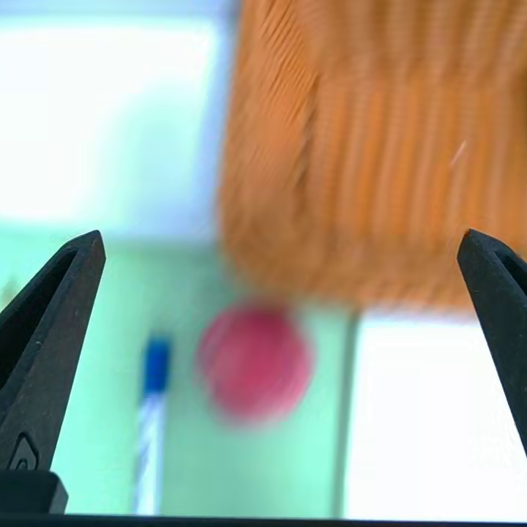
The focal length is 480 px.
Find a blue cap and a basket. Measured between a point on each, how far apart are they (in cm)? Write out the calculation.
Blue cap: at (158, 345), depth ≈ 32.4 cm
Basket: at (392, 152), depth ≈ 31.2 cm
Difference in the image plane ≈ 20.1 cm
Depth difference = 32.4 - 31.2 = 1.2 cm
Total distance = sqrt(difference in the image plane^2 + depth difference^2) = sqrt(20.1^2 + 1.2^2) = 20.1 cm
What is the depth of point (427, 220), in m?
0.304
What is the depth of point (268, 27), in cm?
26.3
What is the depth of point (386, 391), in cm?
30.4
